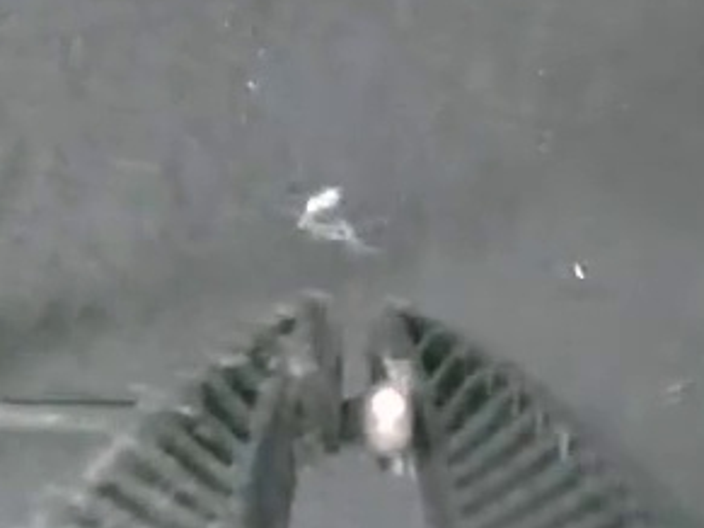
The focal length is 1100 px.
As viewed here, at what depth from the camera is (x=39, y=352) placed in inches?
8.35

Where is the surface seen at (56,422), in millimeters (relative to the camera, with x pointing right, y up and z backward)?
(-56, -30, -216)

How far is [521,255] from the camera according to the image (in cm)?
21.0

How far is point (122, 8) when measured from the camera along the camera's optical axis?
19.5 cm

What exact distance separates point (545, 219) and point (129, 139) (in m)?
0.079

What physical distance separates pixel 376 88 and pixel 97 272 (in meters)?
0.062

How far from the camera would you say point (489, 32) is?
0.649 feet

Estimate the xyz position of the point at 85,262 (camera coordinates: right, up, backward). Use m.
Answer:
(-0.049, 0.000, -0.207)

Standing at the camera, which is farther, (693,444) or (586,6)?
(693,444)

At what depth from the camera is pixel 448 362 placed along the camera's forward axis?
0.118 meters

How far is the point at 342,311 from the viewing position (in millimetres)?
212

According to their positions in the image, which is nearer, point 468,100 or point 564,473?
point 564,473

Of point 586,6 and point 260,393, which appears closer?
point 260,393

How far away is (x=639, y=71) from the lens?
20.1 cm

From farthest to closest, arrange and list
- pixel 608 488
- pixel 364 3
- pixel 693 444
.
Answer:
pixel 693 444, pixel 364 3, pixel 608 488

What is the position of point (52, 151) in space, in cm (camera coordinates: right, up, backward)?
(-5.4, 2.0, -20.1)

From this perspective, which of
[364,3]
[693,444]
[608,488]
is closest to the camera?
[608,488]

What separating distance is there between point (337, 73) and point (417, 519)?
9.1 cm

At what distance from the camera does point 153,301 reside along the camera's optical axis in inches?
8.27

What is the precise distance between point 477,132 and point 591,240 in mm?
31

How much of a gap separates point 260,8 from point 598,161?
0.069m

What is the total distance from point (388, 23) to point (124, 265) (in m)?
0.066

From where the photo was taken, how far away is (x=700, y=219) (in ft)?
0.686
